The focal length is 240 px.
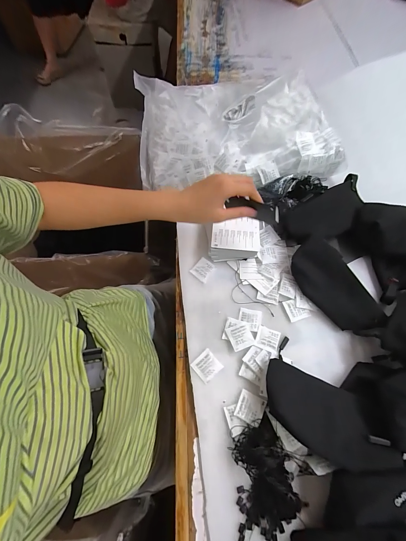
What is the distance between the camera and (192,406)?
0.385m

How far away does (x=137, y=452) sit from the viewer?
14.95 inches

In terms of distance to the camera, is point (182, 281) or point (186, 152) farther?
point (186, 152)

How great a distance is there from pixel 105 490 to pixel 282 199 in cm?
57.5

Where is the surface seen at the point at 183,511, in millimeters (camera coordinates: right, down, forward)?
(-27, 328, 334)

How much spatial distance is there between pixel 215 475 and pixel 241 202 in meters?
0.399

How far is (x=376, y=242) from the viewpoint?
48.5 centimetres

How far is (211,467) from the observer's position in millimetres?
353

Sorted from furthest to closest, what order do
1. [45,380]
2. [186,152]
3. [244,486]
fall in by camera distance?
1. [186,152]
2. [244,486]
3. [45,380]

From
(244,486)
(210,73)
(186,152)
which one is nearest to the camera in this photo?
(244,486)

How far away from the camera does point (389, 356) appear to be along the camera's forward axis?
42.2 centimetres

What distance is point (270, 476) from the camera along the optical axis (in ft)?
1.063

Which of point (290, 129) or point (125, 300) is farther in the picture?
point (290, 129)

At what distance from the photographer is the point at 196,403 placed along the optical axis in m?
0.383

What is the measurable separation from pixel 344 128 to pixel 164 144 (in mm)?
663

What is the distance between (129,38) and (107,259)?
1885 mm

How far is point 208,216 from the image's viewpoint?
0.367m

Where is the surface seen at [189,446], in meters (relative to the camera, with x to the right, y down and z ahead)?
(-0.020, 0.261, 0.364)

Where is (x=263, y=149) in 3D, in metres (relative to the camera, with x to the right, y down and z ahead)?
(0.132, -0.263, 0.535)

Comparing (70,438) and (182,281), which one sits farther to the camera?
(182,281)

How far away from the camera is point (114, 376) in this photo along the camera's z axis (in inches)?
13.19

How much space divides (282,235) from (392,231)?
0.200 m

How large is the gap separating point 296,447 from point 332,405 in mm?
79
